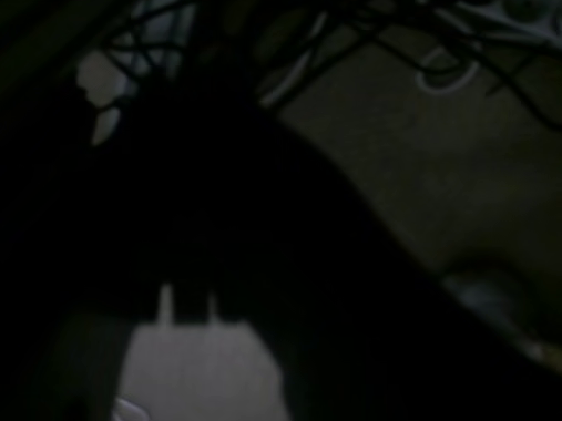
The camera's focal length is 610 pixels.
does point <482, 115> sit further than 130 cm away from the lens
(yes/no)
no
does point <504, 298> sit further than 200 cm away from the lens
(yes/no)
no
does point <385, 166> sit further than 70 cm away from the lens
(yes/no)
yes
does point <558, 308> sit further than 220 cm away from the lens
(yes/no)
no
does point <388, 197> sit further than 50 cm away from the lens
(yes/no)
yes
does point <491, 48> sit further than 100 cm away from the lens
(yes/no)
no
